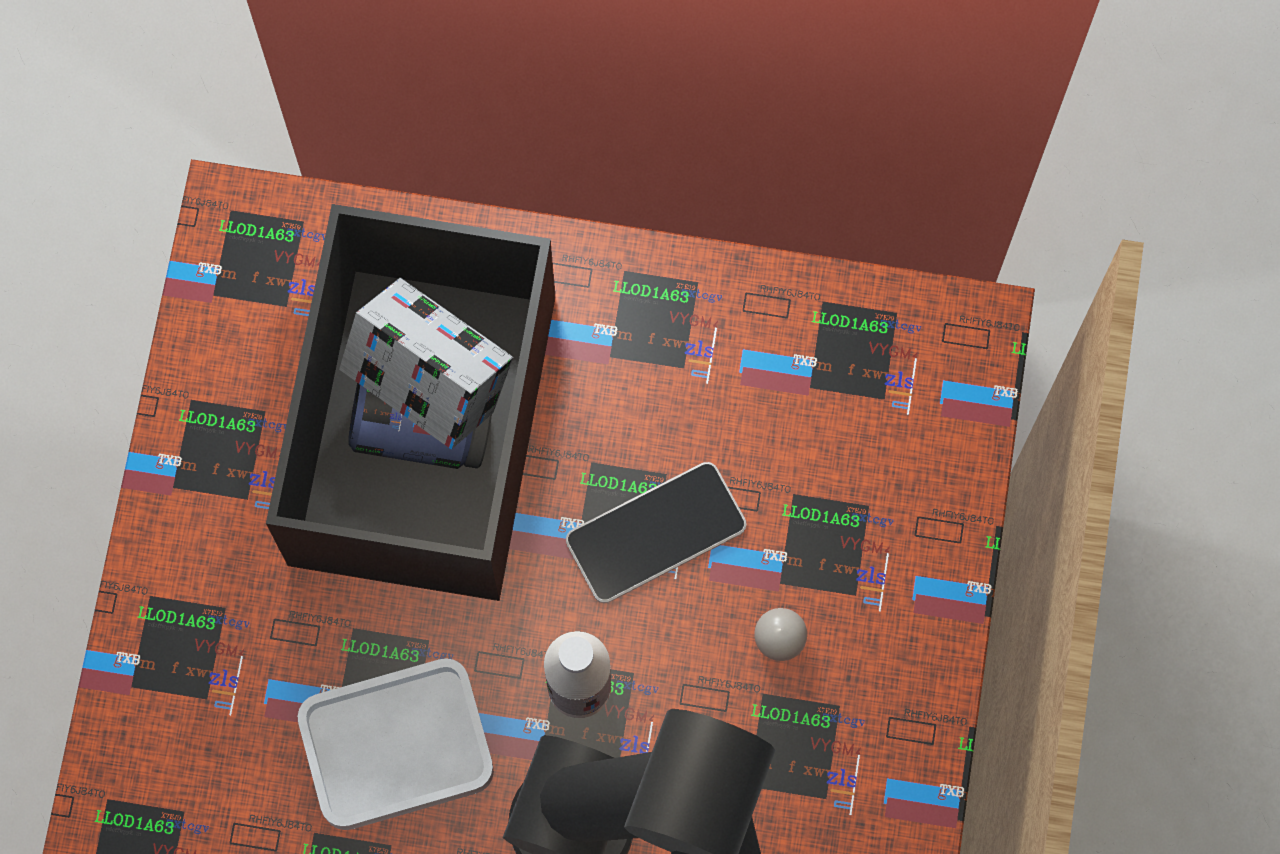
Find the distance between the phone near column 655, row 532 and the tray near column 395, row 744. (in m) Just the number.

0.31

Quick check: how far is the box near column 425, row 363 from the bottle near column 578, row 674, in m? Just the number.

0.31

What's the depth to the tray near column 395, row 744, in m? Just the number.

2.74

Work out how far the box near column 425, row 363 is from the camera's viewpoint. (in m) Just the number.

2.66

